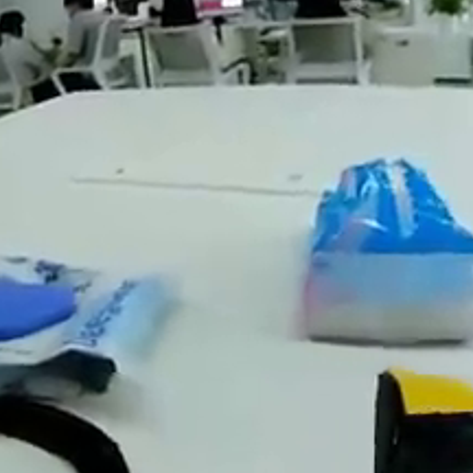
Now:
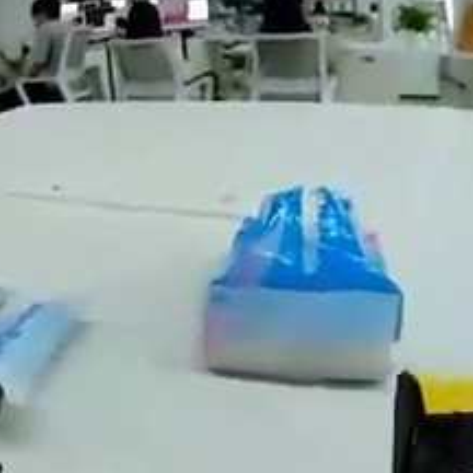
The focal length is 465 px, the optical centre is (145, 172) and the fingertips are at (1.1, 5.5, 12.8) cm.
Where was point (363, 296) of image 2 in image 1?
[456, 257]
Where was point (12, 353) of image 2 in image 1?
[116, 329]
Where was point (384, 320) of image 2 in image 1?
out of view
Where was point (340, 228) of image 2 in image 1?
[428, 196]
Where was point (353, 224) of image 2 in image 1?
[435, 192]
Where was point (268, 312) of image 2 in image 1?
[367, 276]
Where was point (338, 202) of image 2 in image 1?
[417, 172]
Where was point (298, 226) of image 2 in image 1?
[391, 194]
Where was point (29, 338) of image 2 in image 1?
[130, 314]
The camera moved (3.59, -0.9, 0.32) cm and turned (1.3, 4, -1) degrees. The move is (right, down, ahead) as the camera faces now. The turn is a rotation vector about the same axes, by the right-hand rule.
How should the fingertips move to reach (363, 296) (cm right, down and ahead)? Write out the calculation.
Match in image 1: (456, 257)
Lens distortion: too large to triangulate
Estimated depth: about 19.3 cm
Right of the camera: about 10.1 cm
Down from the camera: about 5.7 cm
From the fingertips = (right, down, depth) - fingertips = (10.1, 5.7, 19.3) - (1.1, 5.5, 12.8) = (9.0, 0.2, 6.5) cm
Is that point where the fingertips would close? no
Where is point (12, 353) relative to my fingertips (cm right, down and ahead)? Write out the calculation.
Match in image 1: (116, 329)
Lens distortion: too large to triangulate
Estimated depth: about 20.8 cm
Right of the camera: about -6.5 cm
Down from the camera: about 8.8 cm
From the fingertips = (right, down, depth) - fingertips = (-6.5, 8.8, 20.8) - (1.1, 5.5, 12.8) = (-7.6, 3.3, 8.0) cm
Is that point where the fingertips would close? no
